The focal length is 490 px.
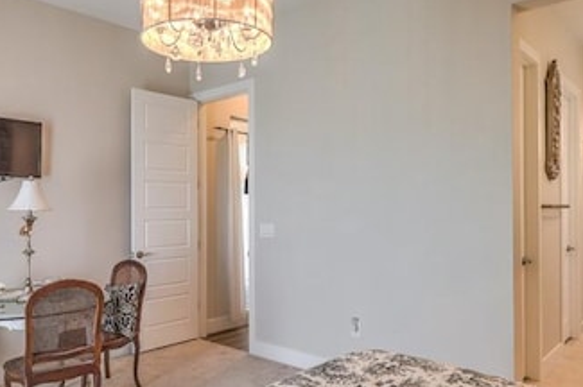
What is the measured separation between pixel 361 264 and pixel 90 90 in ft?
8.70

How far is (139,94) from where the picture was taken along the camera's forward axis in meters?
4.21

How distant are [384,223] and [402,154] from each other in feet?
1.60

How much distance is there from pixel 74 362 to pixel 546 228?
3.68 m

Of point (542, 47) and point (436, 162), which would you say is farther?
point (542, 47)

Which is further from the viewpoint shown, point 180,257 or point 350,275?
point 180,257

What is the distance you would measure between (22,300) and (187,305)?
6.10ft

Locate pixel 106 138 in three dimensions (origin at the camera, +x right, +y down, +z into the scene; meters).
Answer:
(-1.62, -0.47, 4.14)

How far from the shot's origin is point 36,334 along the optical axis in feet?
8.14

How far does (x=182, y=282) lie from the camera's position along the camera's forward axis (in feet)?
14.9

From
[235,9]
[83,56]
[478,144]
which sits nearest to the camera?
[235,9]

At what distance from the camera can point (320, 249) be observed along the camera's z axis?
3.85m

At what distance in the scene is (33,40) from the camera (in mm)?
3696

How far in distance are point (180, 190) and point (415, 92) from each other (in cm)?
228

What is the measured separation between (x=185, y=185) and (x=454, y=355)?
8.99 feet

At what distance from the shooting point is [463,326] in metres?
3.13

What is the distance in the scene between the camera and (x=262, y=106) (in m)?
4.25

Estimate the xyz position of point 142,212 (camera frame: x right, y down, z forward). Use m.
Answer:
(-1.33, 0.17, 4.19)

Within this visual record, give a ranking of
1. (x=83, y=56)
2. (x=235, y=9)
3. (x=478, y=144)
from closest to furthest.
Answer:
(x=235, y=9), (x=478, y=144), (x=83, y=56)

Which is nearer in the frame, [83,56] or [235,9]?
[235,9]

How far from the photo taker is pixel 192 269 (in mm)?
4642

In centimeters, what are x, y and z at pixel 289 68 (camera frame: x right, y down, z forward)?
(-3, -101, 409)

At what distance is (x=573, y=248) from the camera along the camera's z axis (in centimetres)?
505
